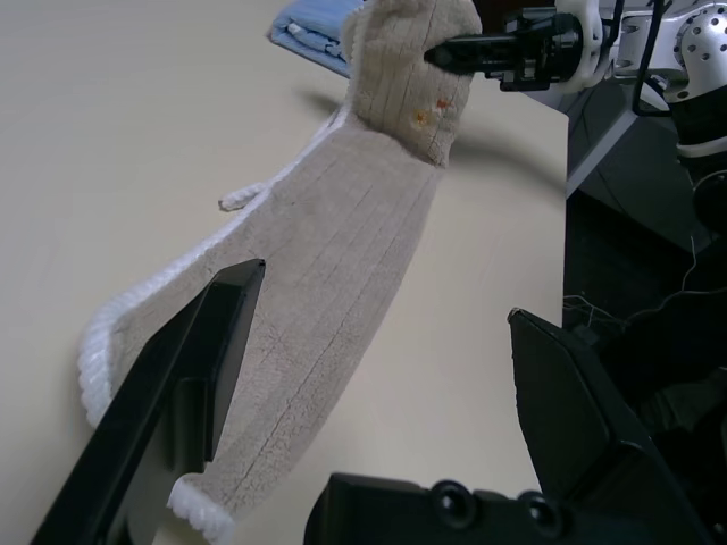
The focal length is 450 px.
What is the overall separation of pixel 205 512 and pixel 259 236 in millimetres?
156

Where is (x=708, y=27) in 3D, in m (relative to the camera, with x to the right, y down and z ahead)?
(0.262, -0.189, 0.341)

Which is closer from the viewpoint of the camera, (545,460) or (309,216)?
(545,460)

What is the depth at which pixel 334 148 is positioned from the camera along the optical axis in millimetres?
363

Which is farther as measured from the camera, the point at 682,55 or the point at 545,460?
the point at 682,55

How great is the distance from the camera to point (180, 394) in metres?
0.076

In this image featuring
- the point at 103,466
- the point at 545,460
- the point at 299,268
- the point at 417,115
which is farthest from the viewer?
the point at 417,115

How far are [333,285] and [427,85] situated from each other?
206mm

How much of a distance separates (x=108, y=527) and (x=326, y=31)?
1.542ft

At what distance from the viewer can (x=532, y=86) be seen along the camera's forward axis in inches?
14.81

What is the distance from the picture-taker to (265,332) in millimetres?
236

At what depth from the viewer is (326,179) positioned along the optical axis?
0.332 m

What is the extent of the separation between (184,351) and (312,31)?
44.6 cm

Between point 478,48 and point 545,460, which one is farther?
point 478,48

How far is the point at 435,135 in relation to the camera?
395mm

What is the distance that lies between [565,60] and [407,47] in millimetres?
126

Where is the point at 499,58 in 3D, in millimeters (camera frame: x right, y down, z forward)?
(109, -174, 359)

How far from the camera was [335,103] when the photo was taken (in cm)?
42.1

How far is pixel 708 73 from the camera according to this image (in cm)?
34.9

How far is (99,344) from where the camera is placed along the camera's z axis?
196mm

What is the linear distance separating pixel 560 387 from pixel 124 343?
187 mm

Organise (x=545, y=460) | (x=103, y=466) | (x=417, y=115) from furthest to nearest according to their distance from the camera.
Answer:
(x=417, y=115) > (x=545, y=460) > (x=103, y=466)

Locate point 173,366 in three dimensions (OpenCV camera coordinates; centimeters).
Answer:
(-3.3, 1.6, 7.9)
